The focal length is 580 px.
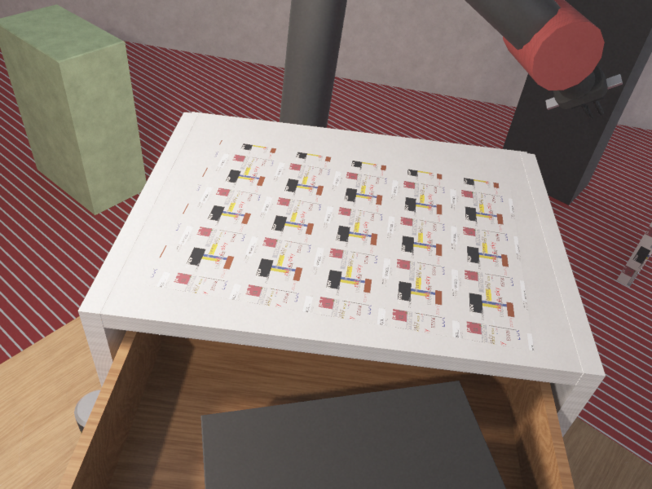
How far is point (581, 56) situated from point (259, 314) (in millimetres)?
536

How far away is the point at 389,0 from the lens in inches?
130.37

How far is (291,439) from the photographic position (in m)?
0.389

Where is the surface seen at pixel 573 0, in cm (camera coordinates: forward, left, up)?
(241.2, -102.2, 100.8)

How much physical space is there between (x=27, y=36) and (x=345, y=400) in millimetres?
2273

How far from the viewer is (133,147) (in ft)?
8.219

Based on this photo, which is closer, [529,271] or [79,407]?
[529,271]

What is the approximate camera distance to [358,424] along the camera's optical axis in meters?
0.401

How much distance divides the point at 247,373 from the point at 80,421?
0.295 metres

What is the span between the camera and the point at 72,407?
84.5cm

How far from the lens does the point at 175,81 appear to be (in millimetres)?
3465

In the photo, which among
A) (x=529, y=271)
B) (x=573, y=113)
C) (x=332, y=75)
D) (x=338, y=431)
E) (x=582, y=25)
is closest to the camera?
(x=338, y=431)

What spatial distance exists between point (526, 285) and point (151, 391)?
328 millimetres

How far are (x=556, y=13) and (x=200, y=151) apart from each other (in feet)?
1.503

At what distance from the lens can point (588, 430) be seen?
2.917 feet

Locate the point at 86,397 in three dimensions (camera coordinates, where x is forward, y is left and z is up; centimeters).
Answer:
(71.1, 29.1, -18.6)

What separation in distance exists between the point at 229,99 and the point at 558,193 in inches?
73.27

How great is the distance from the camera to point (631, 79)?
2.482 meters

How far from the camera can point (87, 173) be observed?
238.6 centimetres

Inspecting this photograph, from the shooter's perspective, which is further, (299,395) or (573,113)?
(573,113)

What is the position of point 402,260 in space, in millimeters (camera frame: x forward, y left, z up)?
(491, -64, -13)

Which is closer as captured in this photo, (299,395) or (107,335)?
(107,335)

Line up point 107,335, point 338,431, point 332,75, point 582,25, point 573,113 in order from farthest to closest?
1. point 573,113
2. point 332,75
3. point 582,25
4. point 107,335
5. point 338,431
